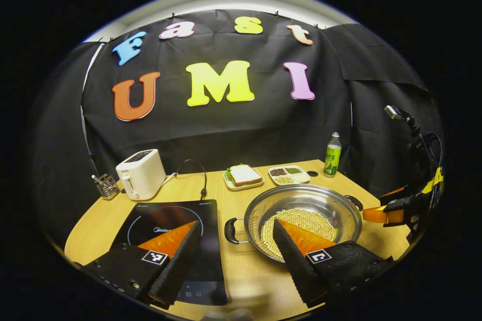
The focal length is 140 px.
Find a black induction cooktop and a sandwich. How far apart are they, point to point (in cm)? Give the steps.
Black induction cooktop: at (208, 247), depth ≈ 21.4 cm
Sandwich: at (244, 176), depth ≈ 51.5 cm
Gap across the image ≈ 14.0 cm
Depth gap = 51.5 - 21.4 = 30.1 cm
Total distance = √(gap across the image² + depth gap²) = √(14.0² + 30.1²) = 33.2 cm
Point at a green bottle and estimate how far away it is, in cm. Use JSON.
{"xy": [333, 155], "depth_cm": 42.0}
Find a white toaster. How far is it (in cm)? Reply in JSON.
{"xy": [139, 174], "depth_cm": 38.1}
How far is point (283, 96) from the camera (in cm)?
65.7
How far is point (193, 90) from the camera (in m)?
0.590
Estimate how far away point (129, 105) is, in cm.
51.6
